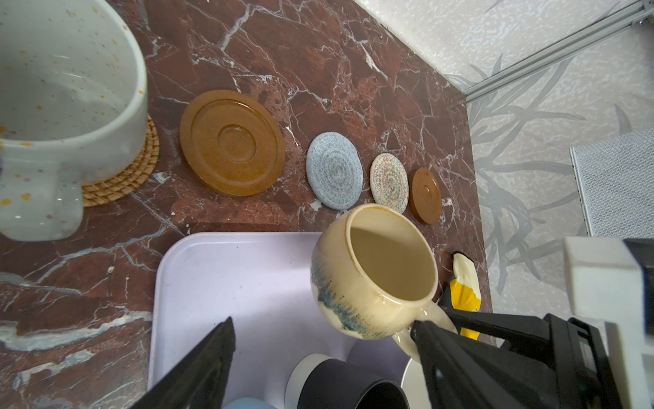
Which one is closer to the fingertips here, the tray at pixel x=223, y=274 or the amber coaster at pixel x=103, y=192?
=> the tray
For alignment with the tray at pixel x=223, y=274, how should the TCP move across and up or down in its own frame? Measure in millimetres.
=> 99 mm left, 73 mm down
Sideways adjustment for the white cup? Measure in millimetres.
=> 188 mm left
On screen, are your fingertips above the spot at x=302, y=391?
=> yes
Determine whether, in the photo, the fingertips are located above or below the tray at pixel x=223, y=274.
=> below
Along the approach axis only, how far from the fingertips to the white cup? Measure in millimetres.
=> about 134 mm
